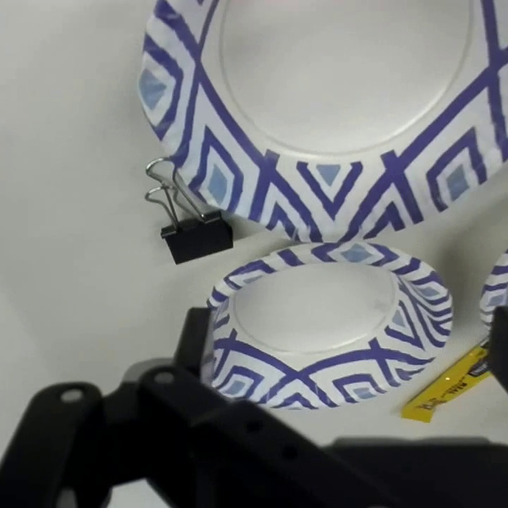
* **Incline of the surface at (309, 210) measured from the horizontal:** 65 deg
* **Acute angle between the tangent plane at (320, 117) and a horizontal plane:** 0 deg
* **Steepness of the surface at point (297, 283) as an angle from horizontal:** 3 deg
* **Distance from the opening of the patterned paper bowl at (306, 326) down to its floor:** 35 mm
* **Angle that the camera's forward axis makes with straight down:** 44 deg
